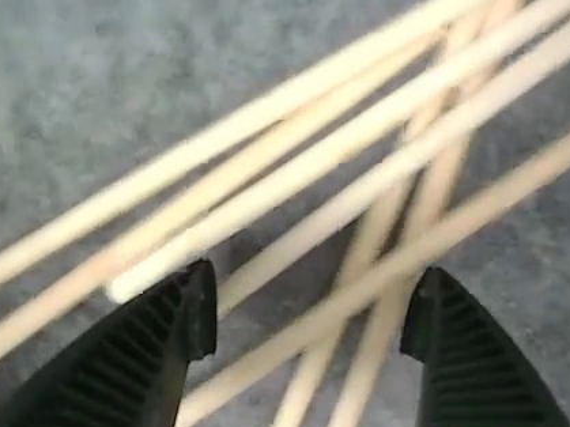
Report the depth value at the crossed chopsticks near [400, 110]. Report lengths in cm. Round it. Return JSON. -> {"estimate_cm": 11}
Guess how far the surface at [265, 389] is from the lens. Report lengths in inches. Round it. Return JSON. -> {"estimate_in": 5}
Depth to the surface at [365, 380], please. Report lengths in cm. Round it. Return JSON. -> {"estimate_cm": 13}
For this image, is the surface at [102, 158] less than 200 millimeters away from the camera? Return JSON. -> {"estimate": true}
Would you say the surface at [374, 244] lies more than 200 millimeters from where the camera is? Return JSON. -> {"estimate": false}
